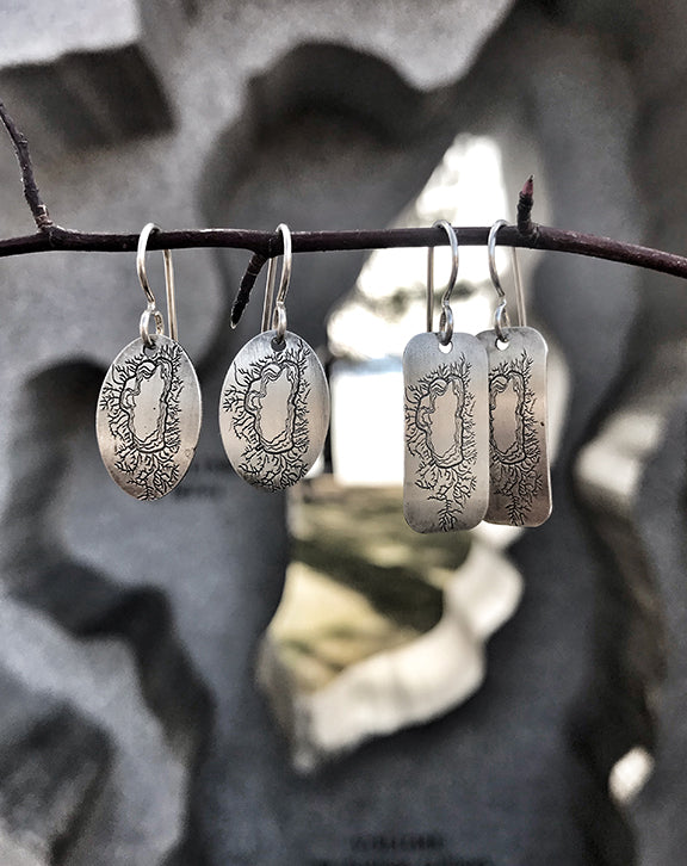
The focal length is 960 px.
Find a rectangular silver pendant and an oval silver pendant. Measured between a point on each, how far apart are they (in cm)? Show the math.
Rectangular silver pendant: at (518, 428), depth ≈ 14.3 cm
Oval silver pendant: at (149, 418), depth ≈ 13.7 cm
Offset across the image ≈ 5.4 cm
Depth offset = 14.3 − 13.7 = 0.6 cm
Distance = √(offset across the image² + depth offset²) = √(5.4² + 0.6²) = 5.4 cm
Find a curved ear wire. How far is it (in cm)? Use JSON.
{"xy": [449, 286], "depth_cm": 13.9}
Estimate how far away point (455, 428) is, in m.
0.138
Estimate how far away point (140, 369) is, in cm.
13.7
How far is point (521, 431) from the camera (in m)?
0.143
